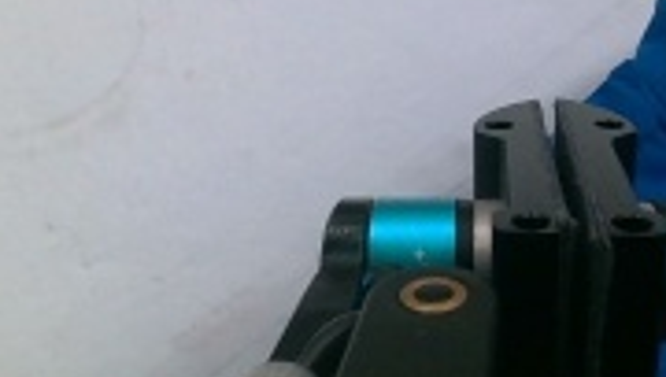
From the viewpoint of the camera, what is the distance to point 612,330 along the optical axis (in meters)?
0.082

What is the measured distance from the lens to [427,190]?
0.158m

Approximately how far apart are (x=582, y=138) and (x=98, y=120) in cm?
10.4

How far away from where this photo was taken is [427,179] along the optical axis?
15.9cm

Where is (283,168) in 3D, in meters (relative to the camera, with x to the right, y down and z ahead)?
(-0.009, -0.004, 0.163)

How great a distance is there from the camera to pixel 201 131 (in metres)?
0.168

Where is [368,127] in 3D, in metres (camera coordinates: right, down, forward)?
(0.008, -0.013, 0.166)

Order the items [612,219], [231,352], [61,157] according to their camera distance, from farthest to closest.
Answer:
[61,157]
[231,352]
[612,219]

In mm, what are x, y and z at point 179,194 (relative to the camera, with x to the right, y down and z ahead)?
(-28, 1, 162)

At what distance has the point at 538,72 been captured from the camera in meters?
0.169

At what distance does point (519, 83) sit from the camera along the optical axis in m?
0.168

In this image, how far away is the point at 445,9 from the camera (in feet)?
0.585

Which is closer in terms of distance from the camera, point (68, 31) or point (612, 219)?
point (612, 219)

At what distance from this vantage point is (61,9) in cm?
18.5

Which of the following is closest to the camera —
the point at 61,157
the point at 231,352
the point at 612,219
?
the point at 612,219

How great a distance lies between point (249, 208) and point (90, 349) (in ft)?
0.120

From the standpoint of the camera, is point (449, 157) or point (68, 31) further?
point (68, 31)

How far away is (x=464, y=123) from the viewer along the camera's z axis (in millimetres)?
164

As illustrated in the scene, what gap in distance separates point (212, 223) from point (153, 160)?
19 mm

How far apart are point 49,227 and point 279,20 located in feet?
0.206
